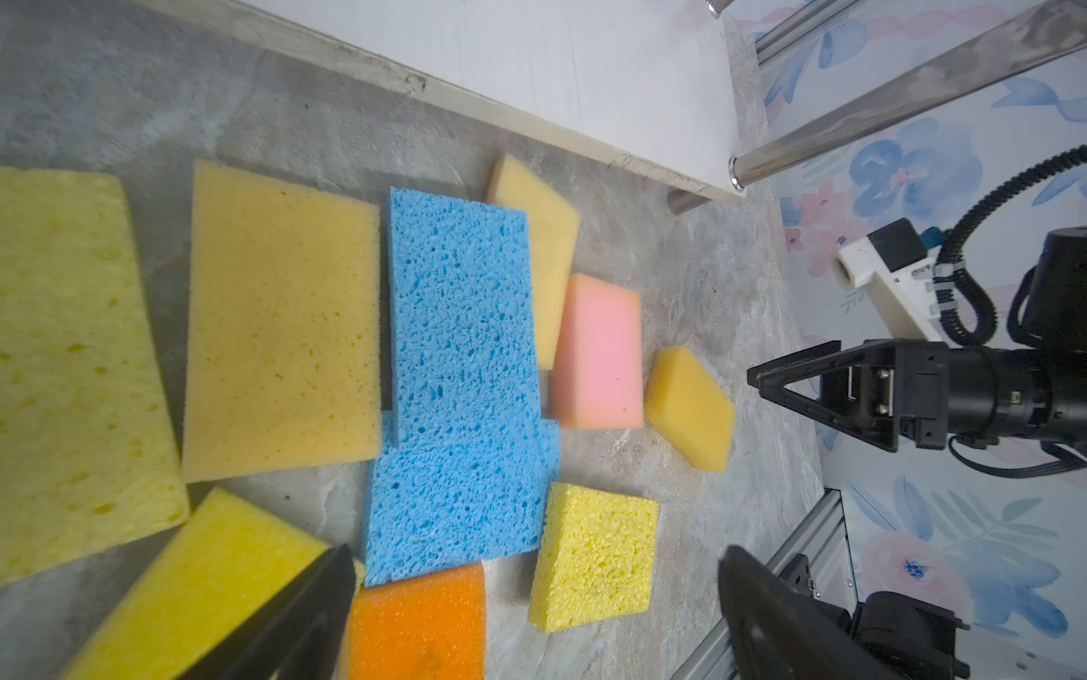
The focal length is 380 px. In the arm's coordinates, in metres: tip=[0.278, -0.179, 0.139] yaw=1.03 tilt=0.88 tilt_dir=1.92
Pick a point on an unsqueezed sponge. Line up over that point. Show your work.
Unsqueezed sponge: at (688, 407)
Spot straight below the gripper: (385, 497)
Offset right in the image ≈ 0.264 m
Offset up in the image ≈ 0.046 m
Image right, in the arm's axes = (cos(yaw), sin(yaw)) = (cos(1.03), sin(1.03)) = (0.515, 0.857)
Image up, in the arm's axes = (-sin(yaw), cos(yaw)) = (-0.857, 0.515)
Move = offset right * image right + offset up * image up = 0.264 * (0.515, 0.857) + 0.046 * (-0.857, 0.515) = (0.097, 0.250) m
Goal = tip + move = (0.278, -0.179) + (0.097, 0.250) = (0.375, 0.071) m
Distance to move = sqrt(0.097^2 + 0.250^2) = 0.268 m
Lined up before the move (within 0.02 m)? 0.268 >= 0.02, so no
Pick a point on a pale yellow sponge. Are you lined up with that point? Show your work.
Pale yellow sponge: at (598, 546)
Spot straight below the gripper: (385, 497)
Offset right in the image ≈ 0.139 m
Offset up in the image ≈ -0.044 m
Image right, in the arm's axes = (cos(yaw), sin(yaw)) = (cos(1.03), sin(1.03)) = (0.515, 0.857)
Image up, in the arm's axes = (-sin(yaw), cos(yaw)) = (-0.857, 0.515)
Move = offset right * image right + offset up * image up = 0.139 * (0.515, 0.857) + (-0.044) * (-0.857, 0.515) = (0.109, 0.096) m
Goal = tip + move = (0.278, -0.179) + (0.109, 0.096) = (0.387, -0.083) m
Distance to move = sqrt(0.109^2 + 0.096^2) = 0.145 m
Lined up (within 0.02 m)? 0.145 >= 0.02, so no
